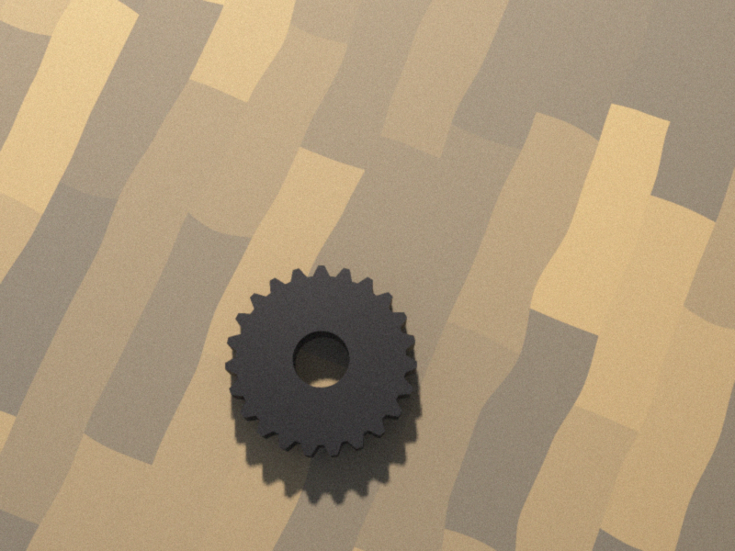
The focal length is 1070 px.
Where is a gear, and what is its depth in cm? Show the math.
Position in the image: (302, 323)
Edges: (240, 327), (407, 398)
Apparent size = √((407 − 240)² + (398 − 327)²) = 181 px
Real size ≈ 4.2 cm
Distance from the camera = focal length × real size ÷ apparent size = 1070 × 4.2 ÷ 181 = 24.8 cm
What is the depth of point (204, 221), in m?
0.26
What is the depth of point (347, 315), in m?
0.25
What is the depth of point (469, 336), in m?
0.26
